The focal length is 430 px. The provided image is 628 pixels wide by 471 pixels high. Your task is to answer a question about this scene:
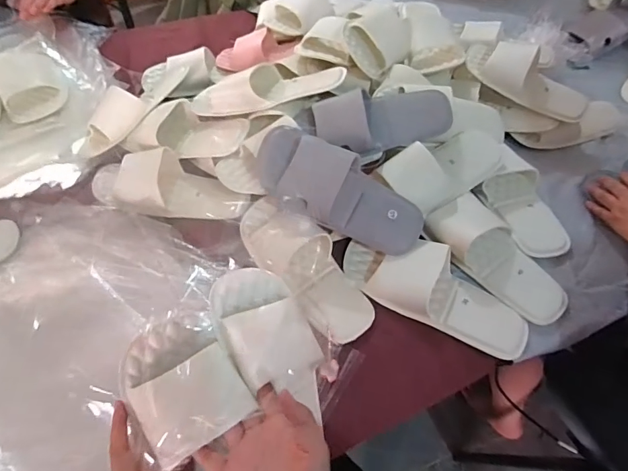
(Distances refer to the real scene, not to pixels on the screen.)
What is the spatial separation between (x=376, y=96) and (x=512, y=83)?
0.24 meters

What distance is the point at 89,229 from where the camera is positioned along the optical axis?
2.051 ft

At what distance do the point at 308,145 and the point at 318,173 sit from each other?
0.04 metres

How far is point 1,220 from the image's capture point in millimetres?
625

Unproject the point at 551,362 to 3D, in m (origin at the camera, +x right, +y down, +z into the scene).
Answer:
(0.409, 0.218, 0.736)

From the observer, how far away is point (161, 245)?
24.25 inches

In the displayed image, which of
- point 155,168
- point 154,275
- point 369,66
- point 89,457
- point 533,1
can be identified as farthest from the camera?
point 533,1

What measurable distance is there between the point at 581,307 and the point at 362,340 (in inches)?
12.66

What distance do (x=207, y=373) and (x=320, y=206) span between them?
0.912ft

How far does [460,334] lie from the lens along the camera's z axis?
576mm

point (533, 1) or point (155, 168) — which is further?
point (533, 1)

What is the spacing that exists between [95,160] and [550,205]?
0.75 metres

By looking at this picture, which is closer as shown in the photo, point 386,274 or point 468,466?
point 386,274

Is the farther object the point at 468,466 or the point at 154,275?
the point at 468,466

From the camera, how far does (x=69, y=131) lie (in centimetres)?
77.3

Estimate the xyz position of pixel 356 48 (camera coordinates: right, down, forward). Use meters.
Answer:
(0.071, -0.315, 0.721)

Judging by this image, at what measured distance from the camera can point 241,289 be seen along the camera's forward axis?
460mm

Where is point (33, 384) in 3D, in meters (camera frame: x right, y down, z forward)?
(-0.331, 0.176, 0.505)

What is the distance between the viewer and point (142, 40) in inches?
36.69

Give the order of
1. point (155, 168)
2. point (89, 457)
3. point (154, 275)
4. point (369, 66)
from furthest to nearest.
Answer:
point (369, 66) > point (155, 168) > point (154, 275) > point (89, 457)

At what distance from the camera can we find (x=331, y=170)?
582 millimetres

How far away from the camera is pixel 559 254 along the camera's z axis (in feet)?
2.08

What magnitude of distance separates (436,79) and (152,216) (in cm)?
57.6
